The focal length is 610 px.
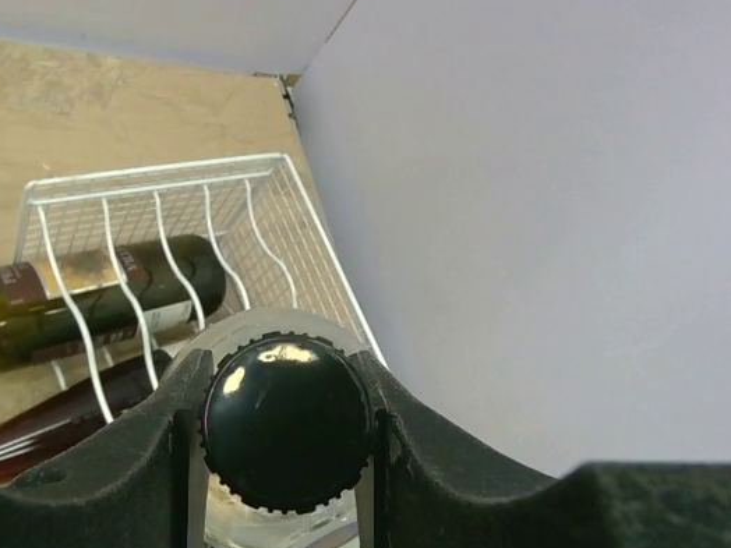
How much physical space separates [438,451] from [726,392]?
394 millimetres

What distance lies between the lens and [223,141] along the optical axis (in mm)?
650

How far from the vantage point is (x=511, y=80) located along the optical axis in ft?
1.745

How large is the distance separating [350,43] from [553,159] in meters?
0.308

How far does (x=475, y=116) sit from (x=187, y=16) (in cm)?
31.2

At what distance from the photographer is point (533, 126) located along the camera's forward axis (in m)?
0.517

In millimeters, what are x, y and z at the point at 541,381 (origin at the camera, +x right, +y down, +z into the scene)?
(143, 89, 517)

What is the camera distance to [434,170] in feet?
1.980

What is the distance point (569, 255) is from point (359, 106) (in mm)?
310

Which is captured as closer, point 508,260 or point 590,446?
point 590,446

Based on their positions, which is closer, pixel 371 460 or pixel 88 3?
pixel 371 460

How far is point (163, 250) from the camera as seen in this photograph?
45.9cm

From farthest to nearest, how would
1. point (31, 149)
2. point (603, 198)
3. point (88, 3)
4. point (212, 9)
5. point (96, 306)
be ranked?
point (212, 9) > point (88, 3) > point (31, 149) > point (603, 198) > point (96, 306)

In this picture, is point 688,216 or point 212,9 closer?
point 688,216

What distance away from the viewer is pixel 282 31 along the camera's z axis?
0.691 meters

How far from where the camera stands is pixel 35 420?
0.376 metres

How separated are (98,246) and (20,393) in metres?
0.128

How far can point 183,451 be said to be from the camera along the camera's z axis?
0.301 feet

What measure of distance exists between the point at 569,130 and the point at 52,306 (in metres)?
0.404

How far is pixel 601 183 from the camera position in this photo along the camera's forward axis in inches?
18.59

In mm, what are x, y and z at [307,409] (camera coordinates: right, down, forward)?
(-10, 22, 99)

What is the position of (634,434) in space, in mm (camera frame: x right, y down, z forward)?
(192, 116, 457)

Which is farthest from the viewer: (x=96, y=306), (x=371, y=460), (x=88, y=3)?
(x=88, y=3)
